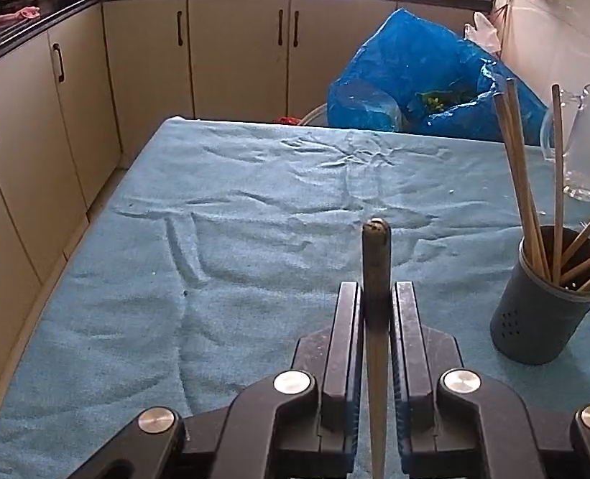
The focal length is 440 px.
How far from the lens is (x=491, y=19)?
126.2cm

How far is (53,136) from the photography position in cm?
125.6

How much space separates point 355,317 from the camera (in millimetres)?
108

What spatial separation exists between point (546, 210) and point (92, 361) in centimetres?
54.2

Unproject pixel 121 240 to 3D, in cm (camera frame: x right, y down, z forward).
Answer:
(-19.0, 0.6, 45.6)

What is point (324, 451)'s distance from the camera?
0.07m

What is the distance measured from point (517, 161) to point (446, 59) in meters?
0.63

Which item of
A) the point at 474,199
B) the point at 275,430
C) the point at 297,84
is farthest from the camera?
the point at 297,84

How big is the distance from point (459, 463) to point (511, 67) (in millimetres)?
1367

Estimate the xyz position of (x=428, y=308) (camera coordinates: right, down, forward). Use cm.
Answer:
(12.2, 6.6, 39.6)

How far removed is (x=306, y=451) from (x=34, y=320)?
1.43 m

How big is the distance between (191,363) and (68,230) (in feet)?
4.25

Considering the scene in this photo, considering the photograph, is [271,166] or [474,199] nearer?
[474,199]

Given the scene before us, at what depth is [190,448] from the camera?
74 millimetres

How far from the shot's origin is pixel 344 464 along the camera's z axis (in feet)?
0.24

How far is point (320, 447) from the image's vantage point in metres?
0.07

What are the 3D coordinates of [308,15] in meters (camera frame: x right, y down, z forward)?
(0.025, -0.757, 1.369)

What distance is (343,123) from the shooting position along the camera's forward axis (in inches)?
31.66

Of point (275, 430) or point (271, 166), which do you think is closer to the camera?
point (275, 430)

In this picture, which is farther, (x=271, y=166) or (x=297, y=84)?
(x=297, y=84)

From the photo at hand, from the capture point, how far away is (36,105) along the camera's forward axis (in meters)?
1.12

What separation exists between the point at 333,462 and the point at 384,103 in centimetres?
84.7

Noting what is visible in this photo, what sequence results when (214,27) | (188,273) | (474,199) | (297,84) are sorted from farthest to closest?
(297,84)
(214,27)
(474,199)
(188,273)
